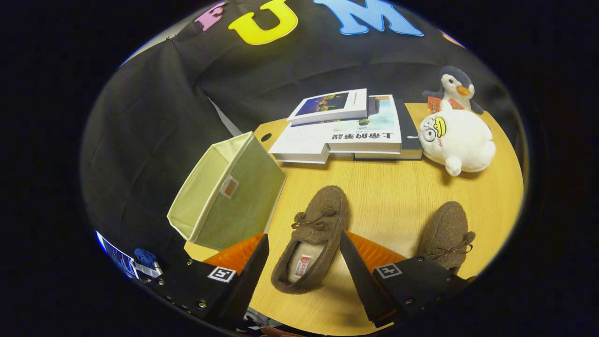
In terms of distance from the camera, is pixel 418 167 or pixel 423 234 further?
pixel 418 167

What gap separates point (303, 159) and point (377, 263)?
32.0cm

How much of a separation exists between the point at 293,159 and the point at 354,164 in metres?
0.155

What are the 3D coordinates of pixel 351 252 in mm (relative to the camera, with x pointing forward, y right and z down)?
(104, 38, 72)

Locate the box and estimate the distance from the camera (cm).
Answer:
[227,192], 24.9 cm

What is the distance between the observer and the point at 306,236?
24.4 cm

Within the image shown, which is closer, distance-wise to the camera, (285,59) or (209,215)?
(209,215)

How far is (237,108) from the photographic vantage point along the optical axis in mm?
801

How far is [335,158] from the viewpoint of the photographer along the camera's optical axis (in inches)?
15.65

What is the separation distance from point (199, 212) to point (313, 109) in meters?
0.478

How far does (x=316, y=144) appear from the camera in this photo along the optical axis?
34.9cm

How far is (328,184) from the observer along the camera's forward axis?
35.4 centimetres

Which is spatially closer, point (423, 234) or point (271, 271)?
point (423, 234)

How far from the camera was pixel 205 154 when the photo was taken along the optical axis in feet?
1.256

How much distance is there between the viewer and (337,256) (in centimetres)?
23.2

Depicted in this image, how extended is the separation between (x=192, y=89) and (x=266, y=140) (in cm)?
73.6

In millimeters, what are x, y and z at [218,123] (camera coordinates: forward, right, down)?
(876, -579, -396)

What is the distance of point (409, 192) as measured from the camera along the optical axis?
25.1 centimetres
